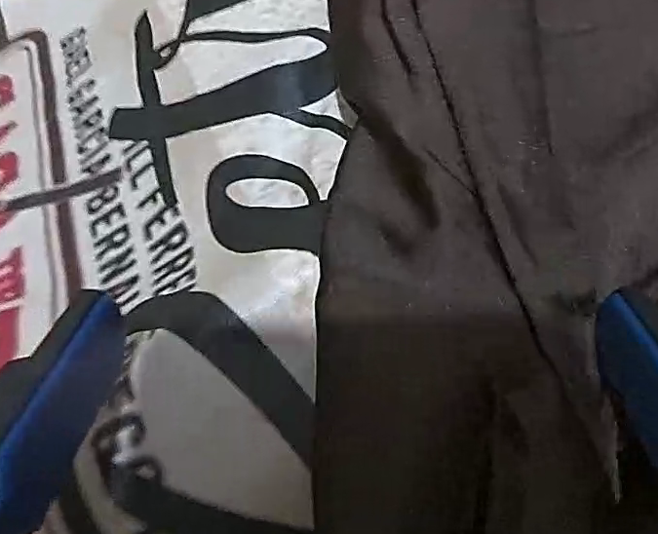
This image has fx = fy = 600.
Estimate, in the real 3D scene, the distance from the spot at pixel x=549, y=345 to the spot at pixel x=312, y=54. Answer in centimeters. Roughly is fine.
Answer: ~10cm
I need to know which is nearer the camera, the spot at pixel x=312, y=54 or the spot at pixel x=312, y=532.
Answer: the spot at pixel x=312, y=532
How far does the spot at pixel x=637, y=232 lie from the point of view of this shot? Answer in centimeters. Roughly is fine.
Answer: ~11cm
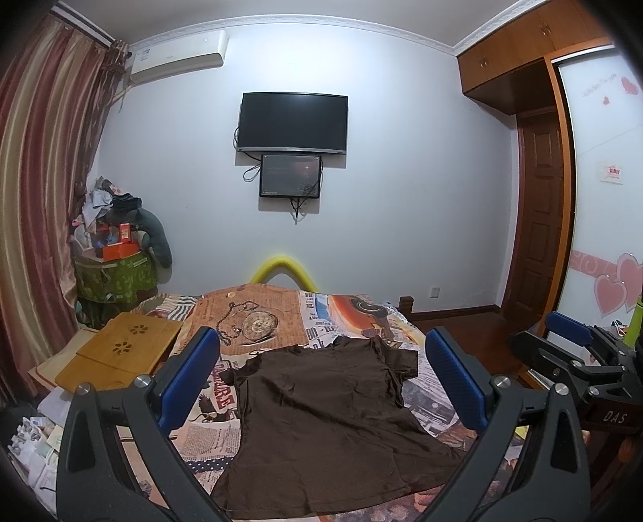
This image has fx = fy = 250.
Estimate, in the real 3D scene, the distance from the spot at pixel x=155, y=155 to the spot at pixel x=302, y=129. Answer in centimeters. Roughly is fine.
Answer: ~113cm
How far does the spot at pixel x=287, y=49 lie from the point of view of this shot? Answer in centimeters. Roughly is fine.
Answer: ~135cm
